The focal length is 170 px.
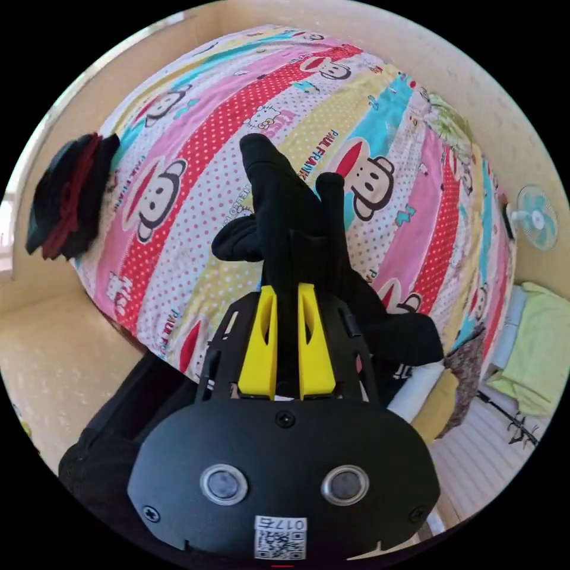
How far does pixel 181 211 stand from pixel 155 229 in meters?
0.077

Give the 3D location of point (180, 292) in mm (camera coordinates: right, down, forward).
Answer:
(-221, 1, 311)

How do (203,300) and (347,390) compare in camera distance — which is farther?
(203,300)

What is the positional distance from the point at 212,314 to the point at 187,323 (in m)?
0.065

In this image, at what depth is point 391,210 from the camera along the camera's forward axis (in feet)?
1.036

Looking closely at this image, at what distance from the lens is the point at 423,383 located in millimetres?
256

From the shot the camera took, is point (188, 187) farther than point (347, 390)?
Yes

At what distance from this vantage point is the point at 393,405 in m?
0.276

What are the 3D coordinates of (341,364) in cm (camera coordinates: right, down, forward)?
(2.5, 3.2, 6.7)

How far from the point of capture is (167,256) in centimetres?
29.8

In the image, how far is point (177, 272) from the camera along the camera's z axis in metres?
0.305

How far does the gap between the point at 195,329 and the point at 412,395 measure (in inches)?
19.80

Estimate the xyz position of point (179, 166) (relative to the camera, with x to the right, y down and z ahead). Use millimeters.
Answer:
(-236, -281, 265)

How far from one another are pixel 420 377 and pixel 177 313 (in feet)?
1.820

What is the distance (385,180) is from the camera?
30.1 cm

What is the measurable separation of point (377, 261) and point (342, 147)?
0.905ft

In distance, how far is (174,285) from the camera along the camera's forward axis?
30.8 cm

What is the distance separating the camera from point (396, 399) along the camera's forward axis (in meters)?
0.280

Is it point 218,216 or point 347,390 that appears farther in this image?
point 218,216

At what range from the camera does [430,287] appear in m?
0.343

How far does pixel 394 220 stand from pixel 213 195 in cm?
40.4
